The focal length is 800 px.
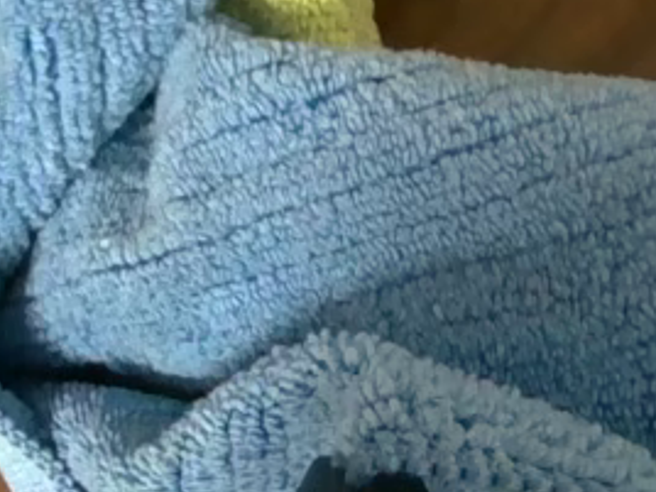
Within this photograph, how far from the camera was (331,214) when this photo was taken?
0.116 metres

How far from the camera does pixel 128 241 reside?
13.1 cm

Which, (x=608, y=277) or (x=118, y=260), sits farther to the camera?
(x=118, y=260)

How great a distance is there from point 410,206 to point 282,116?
0.024 metres

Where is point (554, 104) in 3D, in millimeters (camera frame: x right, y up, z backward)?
(30, 19, -104)

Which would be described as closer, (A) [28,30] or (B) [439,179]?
(B) [439,179]

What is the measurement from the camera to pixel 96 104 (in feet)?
0.447

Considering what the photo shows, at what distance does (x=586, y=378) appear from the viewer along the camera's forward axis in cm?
10.4

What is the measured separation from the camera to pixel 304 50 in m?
0.117

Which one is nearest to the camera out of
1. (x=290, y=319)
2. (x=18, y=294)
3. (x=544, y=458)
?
(x=544, y=458)

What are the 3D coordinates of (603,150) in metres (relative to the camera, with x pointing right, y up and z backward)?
(0.036, 0.012, -0.101)

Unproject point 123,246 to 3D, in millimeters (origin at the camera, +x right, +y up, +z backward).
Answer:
(-33, 0, -131)

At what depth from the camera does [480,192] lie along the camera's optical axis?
0.354 feet

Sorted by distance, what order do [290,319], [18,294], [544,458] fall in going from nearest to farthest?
1. [544,458]
2. [290,319]
3. [18,294]

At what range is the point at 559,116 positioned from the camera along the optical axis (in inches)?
4.07

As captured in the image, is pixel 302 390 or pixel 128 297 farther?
pixel 128 297

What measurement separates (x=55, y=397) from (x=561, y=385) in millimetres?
87

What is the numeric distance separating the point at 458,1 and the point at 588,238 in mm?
66

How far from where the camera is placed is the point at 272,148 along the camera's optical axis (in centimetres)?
11.9

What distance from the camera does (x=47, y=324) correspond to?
5.55 inches

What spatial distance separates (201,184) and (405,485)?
0.060 meters

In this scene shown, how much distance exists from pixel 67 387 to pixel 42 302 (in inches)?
0.62
